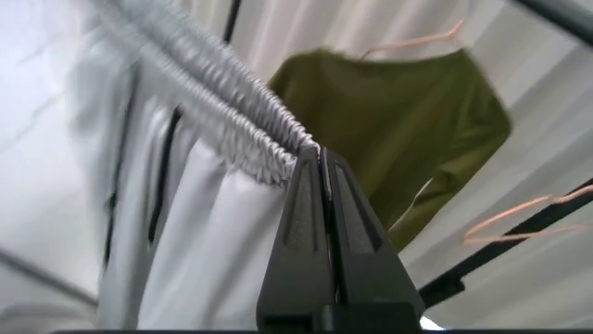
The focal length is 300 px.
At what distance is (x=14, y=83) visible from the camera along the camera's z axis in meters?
1.296

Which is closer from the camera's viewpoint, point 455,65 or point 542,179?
point 455,65

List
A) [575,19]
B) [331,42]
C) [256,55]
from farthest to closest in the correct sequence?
1. [256,55]
2. [331,42]
3. [575,19]

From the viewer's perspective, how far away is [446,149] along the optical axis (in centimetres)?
53.8

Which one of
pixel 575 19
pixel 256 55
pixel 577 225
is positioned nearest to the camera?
pixel 575 19

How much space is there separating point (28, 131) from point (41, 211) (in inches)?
16.22

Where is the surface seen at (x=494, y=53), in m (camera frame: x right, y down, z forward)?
(0.589, -0.329, 0.865)

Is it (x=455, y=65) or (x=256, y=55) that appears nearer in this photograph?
(x=455, y=65)

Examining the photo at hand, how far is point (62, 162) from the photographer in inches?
45.34

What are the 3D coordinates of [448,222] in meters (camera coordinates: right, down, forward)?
(0.578, 0.211, 1.104)

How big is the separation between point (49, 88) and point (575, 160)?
202.4cm

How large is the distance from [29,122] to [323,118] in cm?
134.5

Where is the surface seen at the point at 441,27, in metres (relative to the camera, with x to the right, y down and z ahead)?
(0.470, -0.439, 0.940)

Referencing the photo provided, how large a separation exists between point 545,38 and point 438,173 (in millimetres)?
558

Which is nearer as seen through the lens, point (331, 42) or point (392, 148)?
point (392, 148)

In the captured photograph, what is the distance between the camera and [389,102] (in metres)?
0.461

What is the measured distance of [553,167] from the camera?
855 mm

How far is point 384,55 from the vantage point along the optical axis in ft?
3.568

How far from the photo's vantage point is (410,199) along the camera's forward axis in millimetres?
624

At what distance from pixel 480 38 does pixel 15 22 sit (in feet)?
6.931

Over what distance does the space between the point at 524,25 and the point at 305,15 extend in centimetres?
77.1

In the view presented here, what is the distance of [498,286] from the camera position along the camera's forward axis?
105.2cm

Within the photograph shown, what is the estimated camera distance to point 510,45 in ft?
2.725
